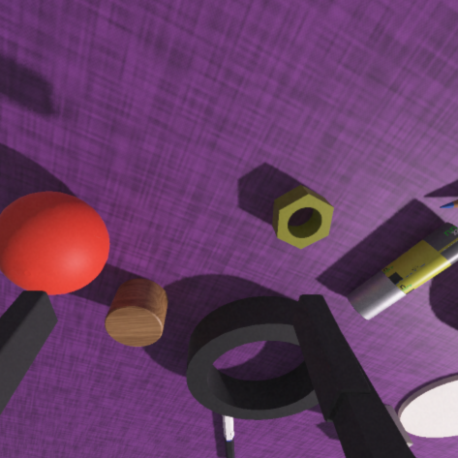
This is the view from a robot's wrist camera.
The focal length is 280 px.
<question>How far must you still advance to be level with the nut? Report lengths in mm. Return JSON.</question>
<answer>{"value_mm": 62}</answer>
<question>State the lateral offset of the ball with respect to the gripper tips. Report lengths in mm. Return JSON. Use signs: + is left.</question>
<answer>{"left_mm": 51}</answer>
<question>Estimate the camera's range to the coaster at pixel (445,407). Report lengths in mm. Return JSON.</question>
<answer>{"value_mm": 244}</answer>
<question>left or right of the gripper, the coaster? Return JSON.</question>
<answer>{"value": "right"}</answer>
<question>Check whether the end effector's approach axis comes within 30 mm of the spot at pixel (308,135). Return JSON.</question>
<answer>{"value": false}</answer>
<question>lateral offset of the roll of tape located at (237,331) from the gripper fingers? Report lengths in mm. Return JSON. Count left as positive.</question>
<answer>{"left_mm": -27}</answer>
<question>how much further forward from the jaw tips to the battery
Report lengths in mm. Return JSON.</question>
<answer>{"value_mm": 53}</answer>
<question>In the approach direction, what's the distance between the fingertips and the ball? Report lengths in mm. Return JSON.</question>
<answer>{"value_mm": 27}</answer>
